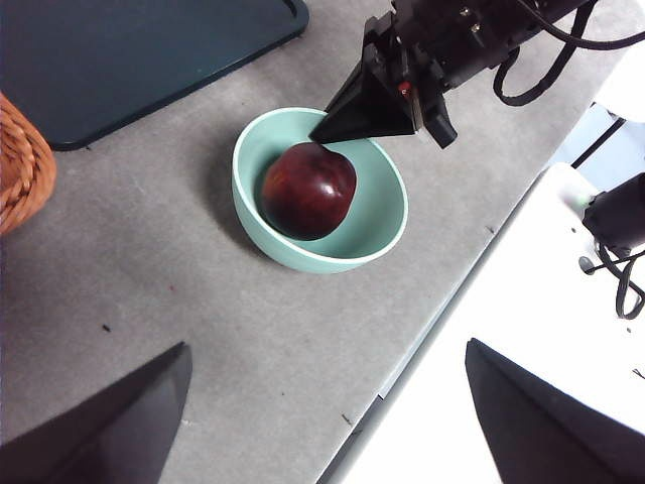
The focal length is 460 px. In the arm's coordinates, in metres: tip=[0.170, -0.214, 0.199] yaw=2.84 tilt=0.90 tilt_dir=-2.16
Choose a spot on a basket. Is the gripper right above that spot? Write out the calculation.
Basket: at (27, 165)
Spot straight below the gripper: (232, 430)
Error right in the image: about -0.121 m
Error up in the image: about 0.109 m
Image right, in the arm's axes = (cos(yaw), sin(yaw)) = (cos(2.84), sin(2.84)) = (-0.955, 0.297)
Image up, in the arm's axes = (-sin(yaw), cos(yaw)) = (-0.297, -0.955)
Move = error right * image right + error up * image up = -0.121 * (-0.955, 0.297) + 0.109 * (-0.297, -0.955) = (0.083, -0.140) m
Goal = tip + move = (0.170, -0.214) + (0.083, -0.140) = (0.253, -0.354) m
Distance to move = sqrt(0.083^2 + (-0.140)^2) = 0.163 m
Lined up (within 0.02 m)? 0.163 >= 0.02, so no
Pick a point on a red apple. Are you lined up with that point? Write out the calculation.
Red apple: at (309, 184)
Spot straight below the gripper: (232, 430)
Error right in the image: about 0.025 m
Error up in the image: about 0.136 m
Image right, in the arm's axes = (cos(yaw), sin(yaw)) = (cos(2.84), sin(2.84)) = (-0.955, 0.297)
Image up, in the arm's axes = (-sin(yaw), cos(yaw)) = (-0.297, -0.955)
Move = error right * image right + error up * image up = 0.025 * (-0.955, 0.297) + 0.136 * (-0.297, -0.955) = (-0.064, -0.122) m
Goal = tip + move = (0.170, -0.214) + (-0.064, -0.122) = (0.106, -0.336) m
Distance to move = sqrt((-0.064)^2 + (-0.122)^2) = 0.138 m
Lined up (within 0.02 m)? 0.138 >= 0.02, so no
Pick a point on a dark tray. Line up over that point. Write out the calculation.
Dark tray: at (88, 66)
Spot straight below the gripper: (232, 430)
Error right in the image: about -0.126 m
Error up in the image: about 0.231 m
Image right, in the arm's axes = (cos(yaw), sin(yaw)) = (cos(2.84), sin(2.84)) = (-0.955, 0.297)
Image up, in the arm's axes = (-sin(yaw), cos(yaw)) = (-0.297, -0.955)
Move = error right * image right + error up * image up = -0.126 * (-0.955, 0.297) + 0.231 * (-0.297, -0.955) = (0.052, -0.258) m
Goal = tip + move = (0.170, -0.214) + (0.052, -0.258) = (0.222, -0.472) m
Distance to move = sqrt(0.052^2 + (-0.258)^2) = 0.263 m
Already lined up (within 0.02 m)? 0.263 >= 0.02, so no
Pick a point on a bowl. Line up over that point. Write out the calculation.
Bowl: at (373, 226)
Spot straight below the gripper: (232, 430)
Error right in the image: about 0.081 m
Error up in the image: about 0.133 m
Image right, in the arm's axes = (cos(yaw), sin(yaw)) = (cos(2.84), sin(2.84)) = (-0.955, 0.297)
Image up, in the arm's axes = (-sin(yaw), cos(yaw)) = (-0.297, -0.955)
Move = error right * image right + error up * image up = 0.081 * (-0.955, 0.297) + 0.133 * (-0.297, -0.955) = (-0.117, -0.103) m
Goal = tip + move = (0.170, -0.214) + (-0.117, -0.103) = (0.053, -0.317) m
Distance to move = sqrt((-0.117)^2 + (-0.103)^2) = 0.156 m
Already lined up (within 0.02 m)? 0.156 >= 0.02, so no
